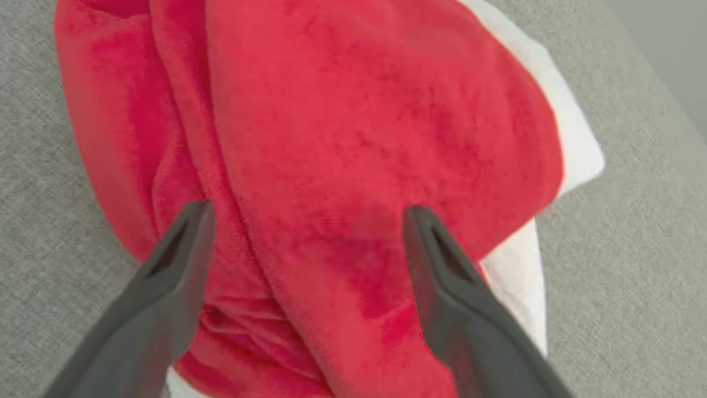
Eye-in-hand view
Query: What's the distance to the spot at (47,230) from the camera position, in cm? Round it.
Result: Roughly 12 cm
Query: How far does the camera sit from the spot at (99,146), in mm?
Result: Roughly 117 mm
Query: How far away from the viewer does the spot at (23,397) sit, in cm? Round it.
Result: Roughly 11 cm
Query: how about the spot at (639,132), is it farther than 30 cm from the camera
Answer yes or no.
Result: No
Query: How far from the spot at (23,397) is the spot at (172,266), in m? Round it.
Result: Roughly 0.07 m
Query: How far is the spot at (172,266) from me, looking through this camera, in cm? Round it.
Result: Roughly 8 cm
